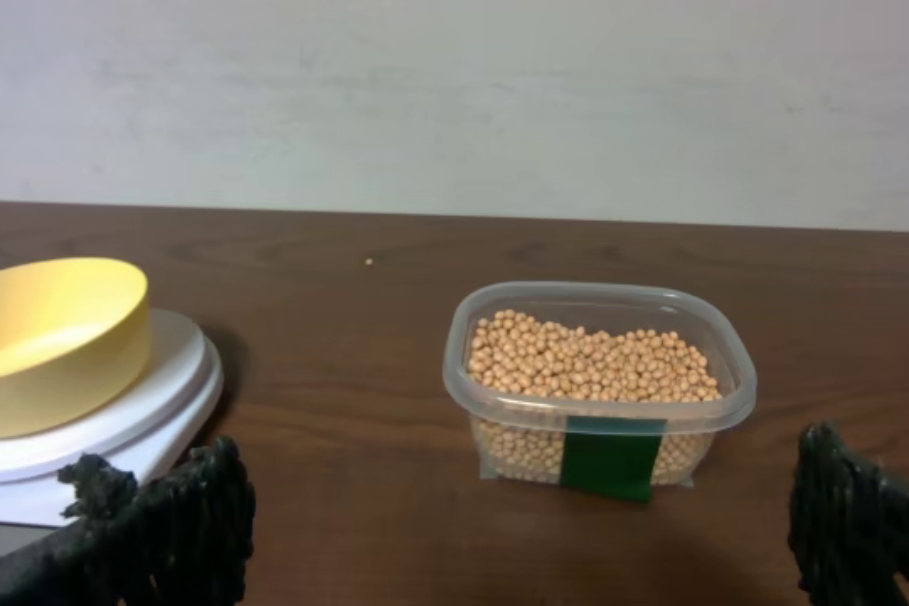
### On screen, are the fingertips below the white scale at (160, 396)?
yes

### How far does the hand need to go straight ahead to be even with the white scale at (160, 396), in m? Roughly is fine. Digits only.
0.18

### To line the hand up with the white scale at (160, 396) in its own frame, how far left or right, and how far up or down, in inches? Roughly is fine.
8 to the left, then 4 down

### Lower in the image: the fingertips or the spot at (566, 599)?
the spot at (566, 599)

